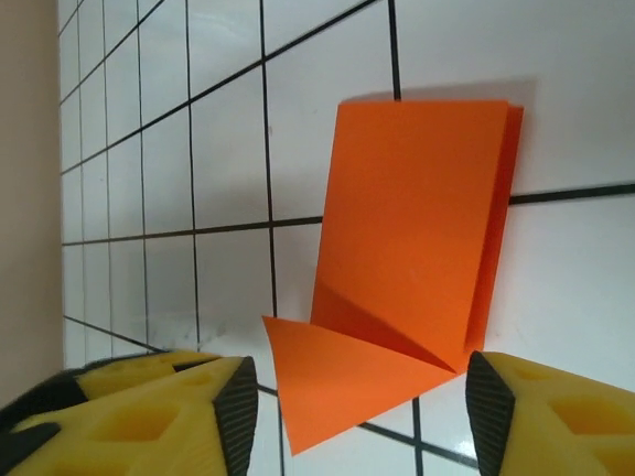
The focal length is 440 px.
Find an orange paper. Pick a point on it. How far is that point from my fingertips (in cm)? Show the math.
Where the fingertips would meet: at (362, 376), depth ≈ 9.3 cm
Orange paper: at (420, 177), depth ≈ 17.7 cm
Ahead = object depth − fingertip depth = 17.7 − 9.3 = 8.4 cm
Right of the fingertips ≈ 2.6 cm
Down from the fingertips ≈ -5.0 cm
Distance = √(ahead² + right² + down²) = √(8.4² + 2.6² + (-5.0)²) = 10.1 cm
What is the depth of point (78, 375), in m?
0.184
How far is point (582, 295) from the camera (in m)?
0.140
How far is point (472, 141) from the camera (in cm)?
16.1
